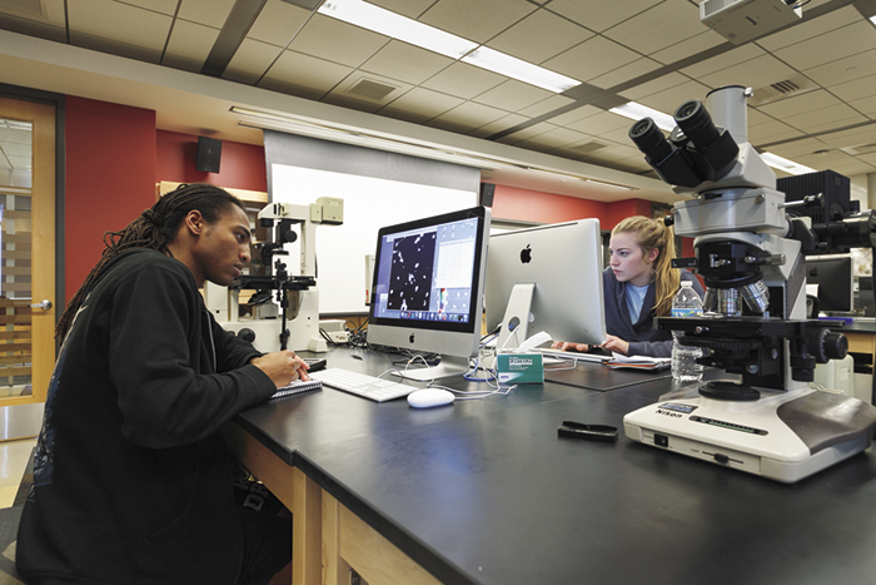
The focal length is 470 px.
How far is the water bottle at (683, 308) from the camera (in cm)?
144.3
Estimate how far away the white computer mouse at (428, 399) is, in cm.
100.1
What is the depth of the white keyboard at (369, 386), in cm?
120.5
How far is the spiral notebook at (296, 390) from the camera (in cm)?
116.8
